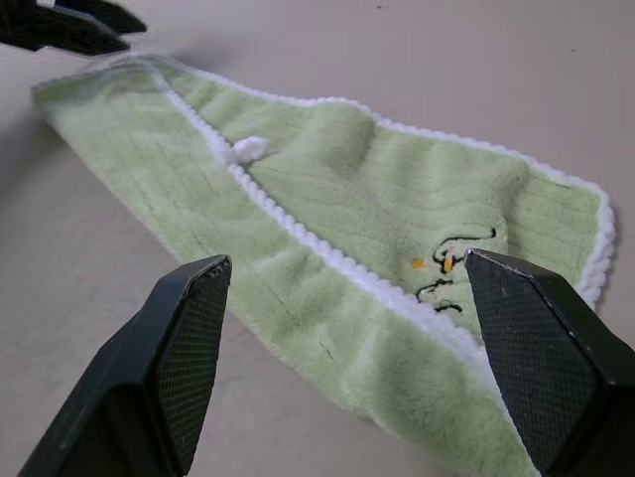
Measure how far the small white loop tag near column 249, row 149 and the surface at column 431, row 346 are from each other.
(A) 157 mm (B) 49 mm (C) 88 mm
A
Who's farther from the camera here, the surface at column 275, row 146 or the surface at column 431, row 346?
(A) the surface at column 431, row 346 (B) the surface at column 275, row 146
B
what is distance of the small white loop tag near column 249, row 149 to the camera
(A) 240 mm (B) 358 mm
A
Give me the range from the camera to the surface at column 330, row 208.
(A) 1309 mm (B) 212 mm (C) 713 mm (D) 389 mm
B
